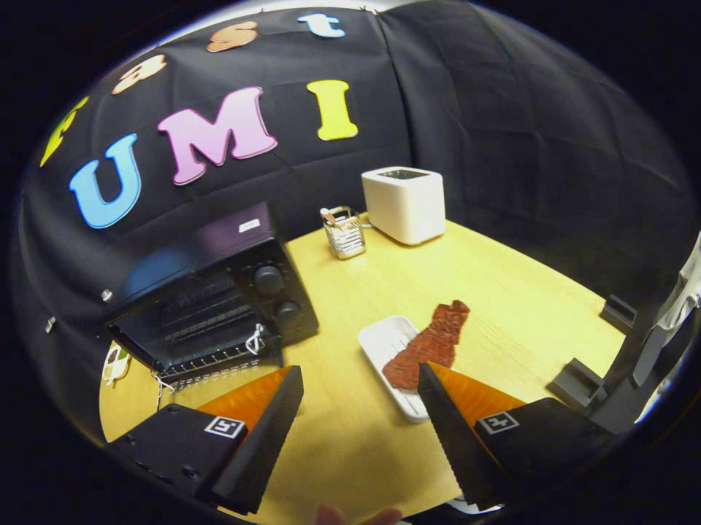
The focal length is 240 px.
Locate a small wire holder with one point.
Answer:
(342, 232)

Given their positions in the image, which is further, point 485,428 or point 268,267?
point 268,267

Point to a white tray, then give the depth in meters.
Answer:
[382,343], 0.292 meters

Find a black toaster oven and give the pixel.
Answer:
(211, 306)

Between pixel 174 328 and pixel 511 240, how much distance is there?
1.011 m

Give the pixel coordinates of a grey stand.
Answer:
(580, 383)

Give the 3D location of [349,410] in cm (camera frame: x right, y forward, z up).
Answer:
(-0.3, 23.1, -20.0)

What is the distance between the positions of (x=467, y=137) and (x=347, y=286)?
756 mm

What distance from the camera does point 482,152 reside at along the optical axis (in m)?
0.654

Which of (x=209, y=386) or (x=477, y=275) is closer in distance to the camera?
(x=209, y=386)

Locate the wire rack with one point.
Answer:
(204, 361)

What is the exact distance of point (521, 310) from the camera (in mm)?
297

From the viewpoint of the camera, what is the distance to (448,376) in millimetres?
113

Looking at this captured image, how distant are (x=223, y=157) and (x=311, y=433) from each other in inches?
31.21

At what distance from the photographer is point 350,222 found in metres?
0.499

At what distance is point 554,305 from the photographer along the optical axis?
0.280 metres

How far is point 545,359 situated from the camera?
210 millimetres

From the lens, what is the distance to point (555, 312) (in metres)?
0.268

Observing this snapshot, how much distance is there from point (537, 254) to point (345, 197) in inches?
28.28

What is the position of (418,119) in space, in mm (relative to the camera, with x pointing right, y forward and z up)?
(268, 769, 668)

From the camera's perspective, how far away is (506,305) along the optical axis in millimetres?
316

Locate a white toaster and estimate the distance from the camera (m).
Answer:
(404, 204), 0.449 m

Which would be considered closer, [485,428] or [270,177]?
[485,428]
